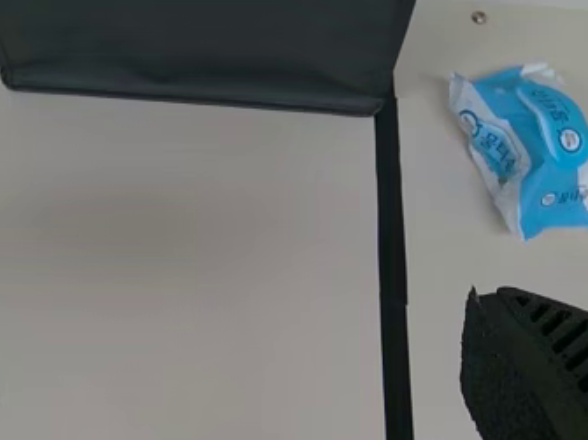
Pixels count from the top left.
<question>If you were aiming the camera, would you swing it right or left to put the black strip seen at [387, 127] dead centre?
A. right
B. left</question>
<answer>A</answer>
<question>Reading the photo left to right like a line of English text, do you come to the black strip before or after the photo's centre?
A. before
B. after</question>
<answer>B</answer>
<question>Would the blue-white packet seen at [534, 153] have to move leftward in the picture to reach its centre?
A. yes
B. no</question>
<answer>A</answer>
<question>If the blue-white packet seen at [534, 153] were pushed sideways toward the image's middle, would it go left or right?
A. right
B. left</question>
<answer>B</answer>
